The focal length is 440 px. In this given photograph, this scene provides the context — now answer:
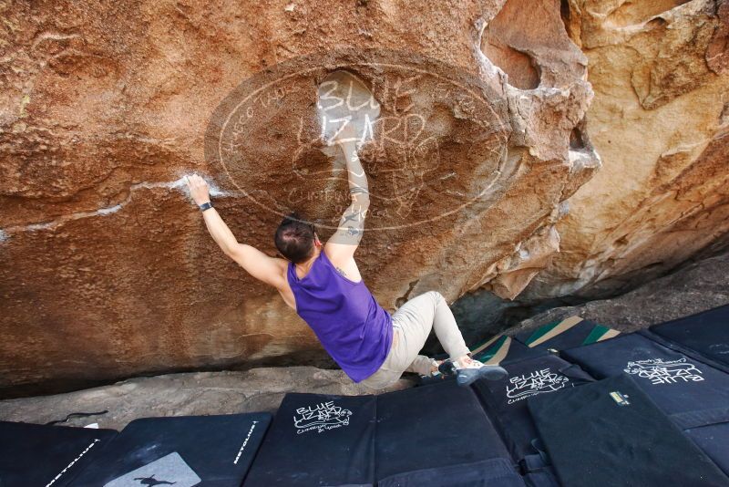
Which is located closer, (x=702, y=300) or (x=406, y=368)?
(x=406, y=368)

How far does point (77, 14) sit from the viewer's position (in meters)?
1.38

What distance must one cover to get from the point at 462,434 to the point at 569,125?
1481 millimetres

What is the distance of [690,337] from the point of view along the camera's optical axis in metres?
2.41

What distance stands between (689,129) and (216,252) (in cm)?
274

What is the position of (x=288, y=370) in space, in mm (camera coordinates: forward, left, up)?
(2719, 472, -789)

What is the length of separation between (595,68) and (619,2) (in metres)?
0.33

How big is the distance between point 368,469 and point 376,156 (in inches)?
50.3

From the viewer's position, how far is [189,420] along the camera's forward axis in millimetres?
2098

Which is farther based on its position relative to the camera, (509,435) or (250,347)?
(250,347)

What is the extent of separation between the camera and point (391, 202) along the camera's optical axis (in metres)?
2.08

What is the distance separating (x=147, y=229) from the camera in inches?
74.5

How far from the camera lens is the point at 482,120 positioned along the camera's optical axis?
1.83m

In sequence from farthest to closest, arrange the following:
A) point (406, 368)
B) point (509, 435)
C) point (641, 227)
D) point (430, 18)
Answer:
point (641, 227)
point (406, 368)
point (509, 435)
point (430, 18)

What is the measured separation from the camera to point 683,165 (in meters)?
2.72

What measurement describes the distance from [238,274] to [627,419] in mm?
1832

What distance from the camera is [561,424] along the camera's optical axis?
5.90ft

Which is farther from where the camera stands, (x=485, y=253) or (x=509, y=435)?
(x=485, y=253)

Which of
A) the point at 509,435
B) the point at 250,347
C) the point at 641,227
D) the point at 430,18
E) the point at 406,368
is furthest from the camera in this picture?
the point at 641,227

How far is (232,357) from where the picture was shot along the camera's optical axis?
8.82 ft

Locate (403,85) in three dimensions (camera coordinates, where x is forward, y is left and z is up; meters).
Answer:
(1.68, -0.15, 0.61)

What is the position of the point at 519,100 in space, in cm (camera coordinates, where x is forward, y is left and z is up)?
(187, -66, 61)

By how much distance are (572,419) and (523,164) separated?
1126 mm
